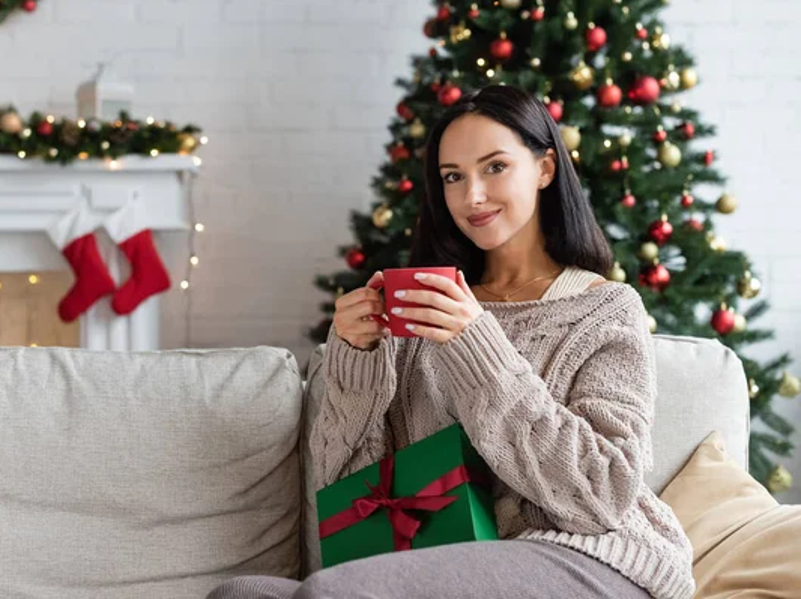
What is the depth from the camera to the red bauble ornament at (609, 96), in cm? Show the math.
Opposite edges: (609, 82), (609, 108)
Physical size across the view ≈ 6.5 cm
Size in the image = 108 - 82 = 26 px
Focal length ≈ 1070 px
Distance = focal length × physical size / size in the image = 1070 × 6.5 / 26 = 267.5 cm
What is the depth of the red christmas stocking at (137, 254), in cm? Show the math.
Opposite edges: (136, 192), (119, 315)
Physical size across the view ≈ 37.8 cm
Size in the image = √((136 - 119)² + (315 - 192)²) = 124 px
Distance = focal length × physical size / size in the image = 1070 × 37.8 / 124 = 326.2 cm
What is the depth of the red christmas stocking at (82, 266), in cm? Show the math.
Opposite edges: (75, 202), (88, 309)
Physical size across the view ≈ 32.6 cm
Size in the image = √((88 - 75)² + (309 - 202)²) = 108 px
Distance = focal length × physical size / size in the image = 1070 × 32.6 / 108 = 323.0 cm
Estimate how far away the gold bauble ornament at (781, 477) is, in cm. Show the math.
Opposite edges: (780, 464), (780, 492)
Physical size across the view ≈ 7.8 cm
Size in the image = 492 - 464 = 28 px
Distance = focal length × physical size / size in the image = 1070 × 7.8 / 28 = 298.1 cm
